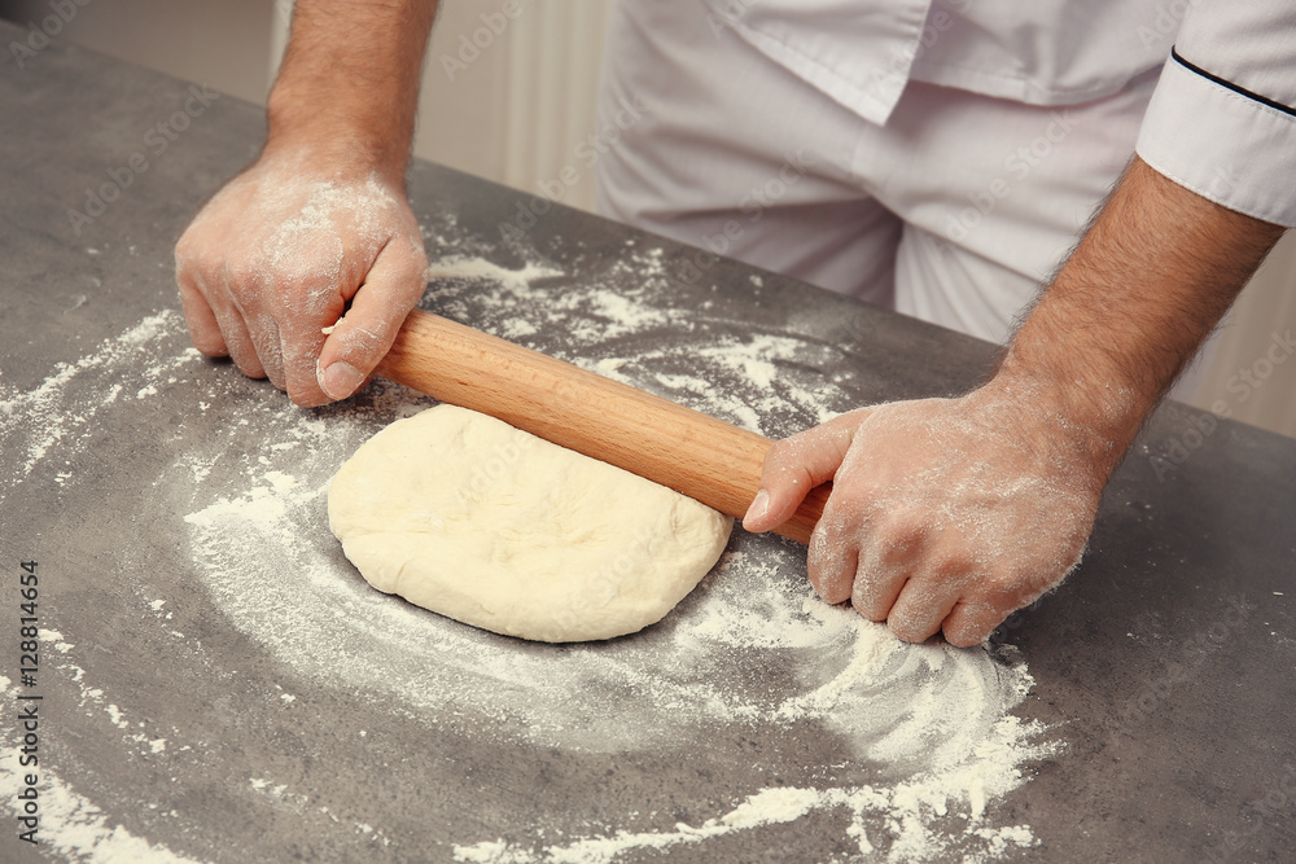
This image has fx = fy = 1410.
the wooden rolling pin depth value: 64.8 cm
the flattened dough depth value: 63.3 cm
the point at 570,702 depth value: 57.6 cm
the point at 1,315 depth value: 72.1 cm
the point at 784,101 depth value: 81.2 cm
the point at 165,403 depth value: 68.6 cm
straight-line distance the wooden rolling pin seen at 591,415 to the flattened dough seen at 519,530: 6.3 cm
